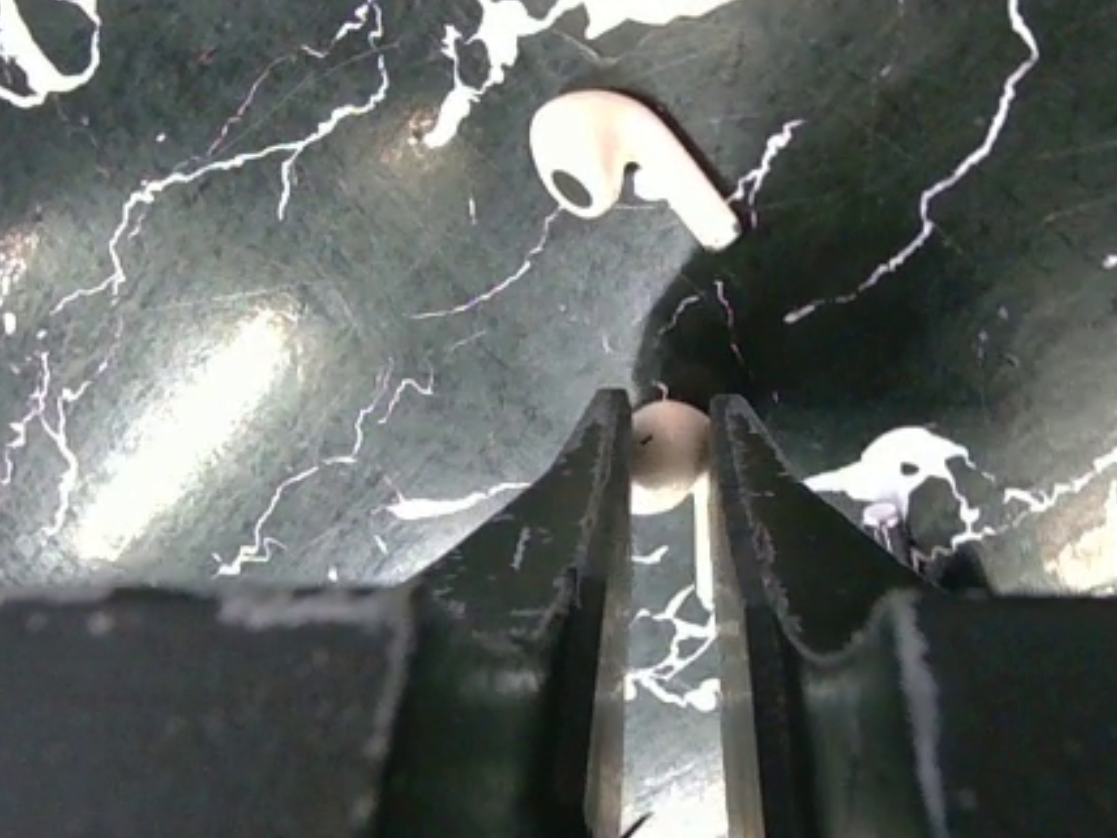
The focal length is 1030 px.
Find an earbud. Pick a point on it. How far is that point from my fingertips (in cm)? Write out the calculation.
Where the fingertips would meet: at (671, 418), depth ≈ 14.9 cm
Earbud: at (588, 137), depth ≈ 13.6 cm
Ahead = object depth - fingertip depth = 13.6 - 14.9 = -1.3 cm
Right of the fingertips ≈ -1.1 cm
Down from the fingertips ≈ -3.9 cm
Distance = √(ahead² + right² + down²) = √((-1.3)² + (-1.1)² + (-3.9)²) = 4.3 cm
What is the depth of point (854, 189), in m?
0.141
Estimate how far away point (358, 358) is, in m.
0.173
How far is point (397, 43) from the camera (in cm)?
15.3
